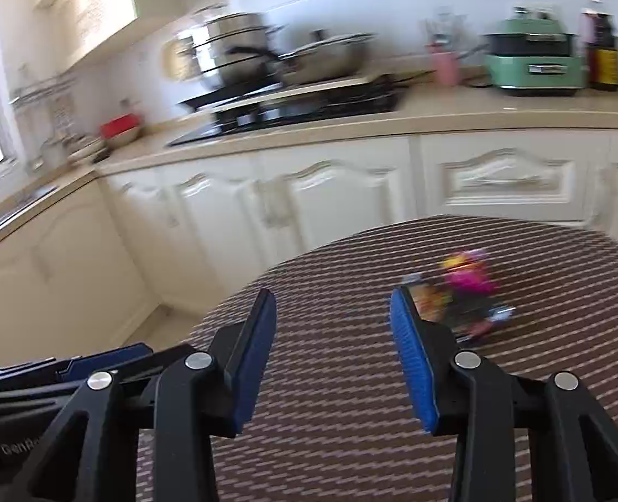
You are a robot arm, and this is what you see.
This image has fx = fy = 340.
1. How far is pixel (x=445, y=479) from me, looking through this camera?
It's roughly 17.4 cm from the lens.
2. Checking: how far is pixel (x=148, y=160) from my camera right now?
Looks like 101.7 cm.
3. Checking: how far is pixel (x=101, y=120) from my camera right now?
Estimated at 164.2 cm.
4. Pixel (x=516, y=211) and pixel (x=399, y=278): which is further from the camera?
Pixel (x=516, y=211) lies farther out.
5. what is distance of pixel (x=200, y=122) to the camera
About 135.9 cm from the camera.
